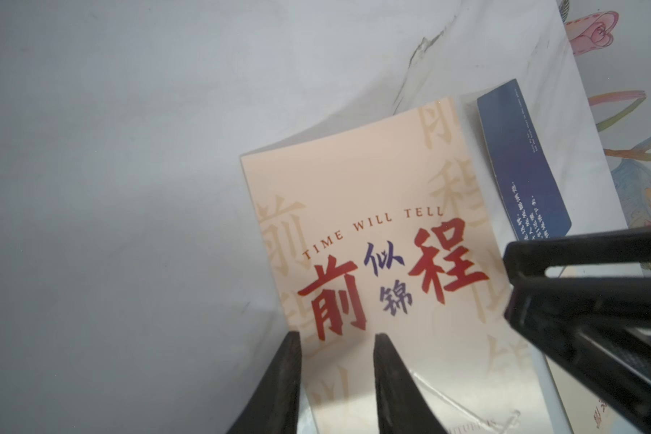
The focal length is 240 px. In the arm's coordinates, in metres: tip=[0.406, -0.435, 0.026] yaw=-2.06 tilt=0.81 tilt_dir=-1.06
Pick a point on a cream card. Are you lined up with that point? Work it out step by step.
Cream card: pixel (390, 263)
Going straight down, the gripper lands at: (338, 345)
Gap right in the image ~ 0.018 m
Gap up in the image ~ 0.030 m
Image right, in the arm's axes = (cos(yaw), sin(yaw)) = (cos(-2.06), sin(-2.06)) = (-0.470, -0.883)
Image up, in the arm's axes = (-sin(yaw), cos(yaw)) = (0.883, -0.470)
Move = gap right * image right + gap up * image up = 0.018 * (-0.470, -0.883) + 0.030 * (0.883, -0.470) = (0.018, -0.030) m
New position = tip + move = (0.406, -0.435) + (0.018, -0.030) = (0.424, -0.465) m
Distance to move = sqrt(0.018**2 + (-0.030)**2) = 0.035 m
Lined up (within 0.02 m)? 0.035 >= 0.02, so no
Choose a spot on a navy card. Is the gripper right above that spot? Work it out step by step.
Navy card: pixel (522, 162)
Going straight down, the gripper lands at: (338, 345)
Gap right in the image ~ 0.181 m
Gap up in the image ~ 0.110 m
Image right, in the arm's axes = (cos(yaw), sin(yaw)) = (cos(-2.06), sin(-2.06)) = (-0.470, -0.883)
Image up, in the arm's axes = (-sin(yaw), cos(yaw)) = (0.883, -0.470)
Move = gap right * image right + gap up * image up = 0.181 * (-0.470, -0.883) + 0.110 * (0.883, -0.470) = (0.012, -0.212) m
New position = tip + move = (0.406, -0.435) + (0.012, -0.212) = (0.418, -0.647) m
Distance to move = sqrt(0.012**2 + (-0.212)**2) = 0.212 m
Lined up (within 0.02 m)? 0.212 >= 0.02, so no
